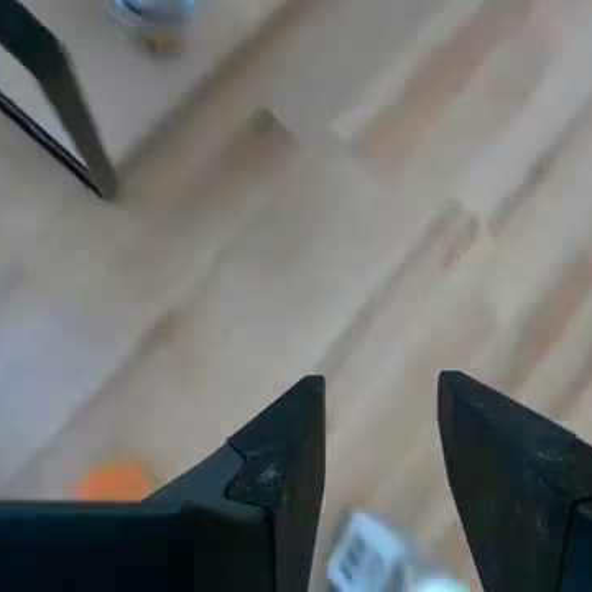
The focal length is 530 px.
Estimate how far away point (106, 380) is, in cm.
30.0
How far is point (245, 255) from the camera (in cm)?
32.5
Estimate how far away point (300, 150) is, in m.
0.336
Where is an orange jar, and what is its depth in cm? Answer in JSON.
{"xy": [114, 482], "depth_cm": 29.9}
